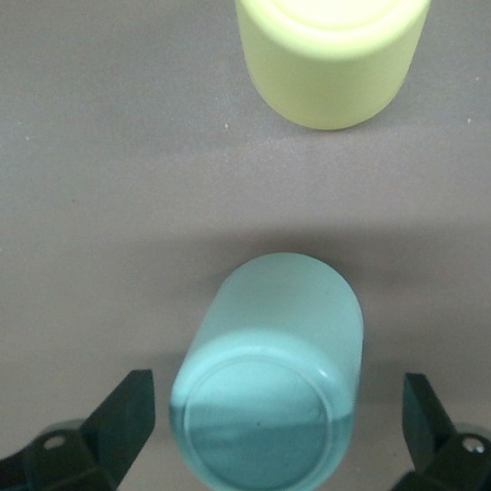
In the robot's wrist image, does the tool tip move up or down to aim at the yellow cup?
up
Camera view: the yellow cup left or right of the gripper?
right
